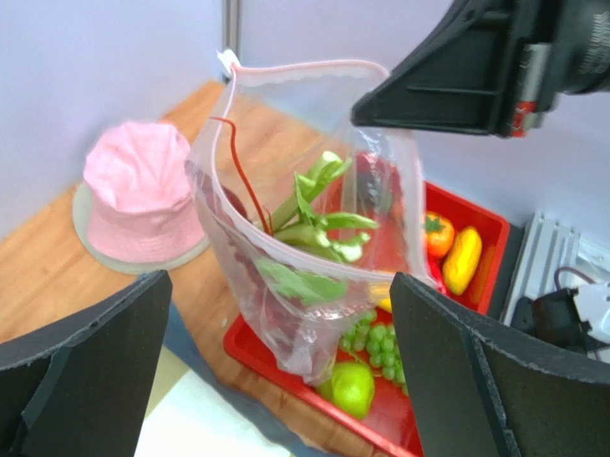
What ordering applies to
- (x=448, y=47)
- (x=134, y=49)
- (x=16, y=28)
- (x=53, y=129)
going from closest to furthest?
(x=448, y=47)
(x=16, y=28)
(x=53, y=129)
(x=134, y=49)

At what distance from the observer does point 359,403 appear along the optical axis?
0.510m

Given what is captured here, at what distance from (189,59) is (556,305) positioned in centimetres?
77.1

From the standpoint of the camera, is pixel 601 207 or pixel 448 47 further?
pixel 601 207

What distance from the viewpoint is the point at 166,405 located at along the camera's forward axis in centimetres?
39.8

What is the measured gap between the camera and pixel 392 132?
0.265 meters

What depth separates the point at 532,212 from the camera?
0.849 meters

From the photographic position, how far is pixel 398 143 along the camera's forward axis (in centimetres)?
26.5

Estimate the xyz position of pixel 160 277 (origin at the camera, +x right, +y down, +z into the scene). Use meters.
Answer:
(-0.048, 0.016, 0.135)

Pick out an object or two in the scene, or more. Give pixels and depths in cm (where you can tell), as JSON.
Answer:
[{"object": "celery stalk", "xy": [314, 214]}, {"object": "pink hat", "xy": [138, 190], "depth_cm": 59.7}]

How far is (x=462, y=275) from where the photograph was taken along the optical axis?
0.667 meters

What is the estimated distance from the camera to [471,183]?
873 mm

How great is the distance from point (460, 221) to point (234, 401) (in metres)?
0.490

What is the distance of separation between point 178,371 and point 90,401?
0.374 m

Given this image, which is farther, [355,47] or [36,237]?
[355,47]

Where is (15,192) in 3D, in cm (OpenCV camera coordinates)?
(-44.2, -5.6, 60.2)

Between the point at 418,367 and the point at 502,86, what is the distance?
0.597 feet

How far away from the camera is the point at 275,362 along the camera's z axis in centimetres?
56.7
